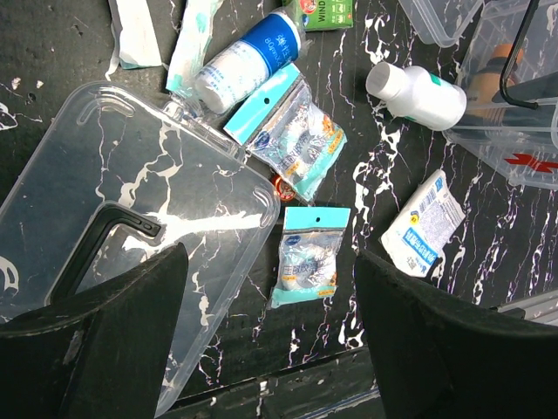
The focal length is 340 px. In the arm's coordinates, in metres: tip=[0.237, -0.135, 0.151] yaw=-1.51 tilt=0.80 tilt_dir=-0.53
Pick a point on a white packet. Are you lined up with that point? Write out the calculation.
White packet: pixel (425, 225)
Going straight down, the gripper lands at: (184, 201)
Gap right in the picture ≈ 0.261 m
Gap up in the picture ≈ -0.048 m
Picture right, in the arm's axes = (cos(yaw), sin(yaw)) = (cos(-1.51), sin(-1.51)) = (0.061, -0.998)
Picture up, in the arm's axes = (-sin(yaw), cos(yaw)) = (0.998, 0.061)
Move = gap right × picture right + gap up × picture up = 0.261 × (0.061, -0.998) + (-0.048) × (0.998, 0.061) = (-0.032, -0.263) m
New position = tip + move = (0.237, -0.135) + (-0.032, -0.263) = (0.205, -0.398) m
Length of the move = √((-0.032)² + (-0.263)²) = 0.265 m
Lined up (within 0.02 m)? 0.265 ≥ 0.02, so no
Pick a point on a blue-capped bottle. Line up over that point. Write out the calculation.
Blue-capped bottle: pixel (248, 59)
Going straight down, the gripper lands at: (184, 201)
Gap right in the picture ≈ 0.037 m
Gap up in the picture ≈ 0.100 m
Picture right, in the arm's axes = (cos(yaw), sin(yaw)) = (cos(-1.51), sin(-1.51)) = (0.061, -0.998)
Picture up, in the arm's axes = (-sin(yaw), cos(yaw)) = (0.998, 0.061)
Move = gap right × picture right + gap up × picture up = 0.037 × (0.061, -0.998) + 0.100 × (0.998, 0.061) = (0.102, -0.031) m
New position = tip + move = (0.237, -0.135) + (0.102, -0.031) = (0.339, -0.166) m
Length of the move = √(0.102² + (-0.031)²) = 0.107 m
Lined up to begin with (within 0.02 m)? 0.107 ≥ 0.02, so no
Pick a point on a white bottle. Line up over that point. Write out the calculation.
White bottle: pixel (418, 95)
Going straight down, the gripper lands at: (184, 201)
Gap right in the picture ≈ 0.198 m
Gap up in the picture ≈ 0.085 m
Picture right, in the arm's axes = (cos(yaw), sin(yaw)) = (cos(-1.51), sin(-1.51)) = (0.061, -0.998)
Picture up, in the arm's axes = (-sin(yaw), cos(yaw)) = (0.998, 0.061)
Move = gap right × picture right + gap up × picture up = 0.198 × (0.061, -0.998) + 0.085 × (0.998, 0.061) = (0.097, -0.192) m
New position = tip + move = (0.237, -0.135) + (0.097, -0.192) = (0.334, -0.327) m
Length of the move = √(0.097² + (-0.192)²) = 0.215 m
Lined up to begin with (within 0.02 m)? 0.215 ≥ 0.02, so no
